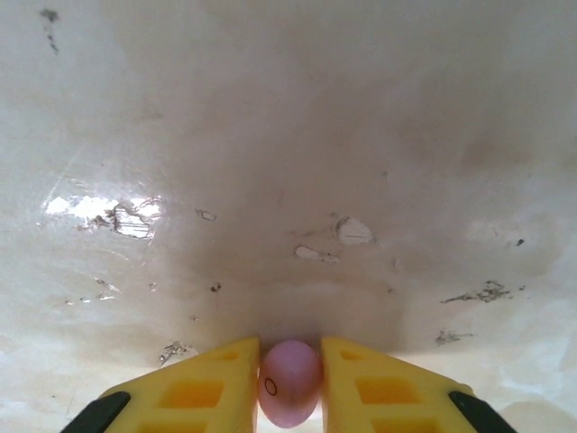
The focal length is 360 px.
1. Please report the distance between the lens and the point at (x=228, y=402). (in inches)
2.4 inches
2. How far off is the point at (x=420, y=327) from whoever took this picture? (in inches)
3.6 inches
3. What distance separates the point at (x=366, y=212) from the camera? (in inches)
3.0 inches
4. the depth at the point at (x=19, y=396)? (in inches)
3.8 inches
5. 1 inch: is the point at (x=383, y=50) farther than that from the camera? Return a boolean.
True
6. Measure the point at (x=383, y=50) to the point at (x=420, y=327), straight line. (in inches)
2.6 inches
7. Depth estimate for the point at (x=204, y=262), please. (in inches)
3.1 inches
